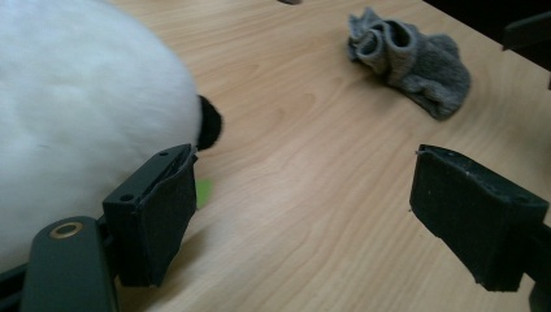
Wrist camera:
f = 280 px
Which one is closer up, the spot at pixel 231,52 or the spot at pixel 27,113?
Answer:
Going with the spot at pixel 27,113.
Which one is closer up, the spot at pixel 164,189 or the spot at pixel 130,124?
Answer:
Going with the spot at pixel 164,189.
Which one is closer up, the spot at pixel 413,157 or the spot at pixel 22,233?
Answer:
Going with the spot at pixel 22,233.
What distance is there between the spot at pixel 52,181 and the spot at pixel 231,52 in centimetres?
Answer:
About 24.0 centimeters, straight-line.
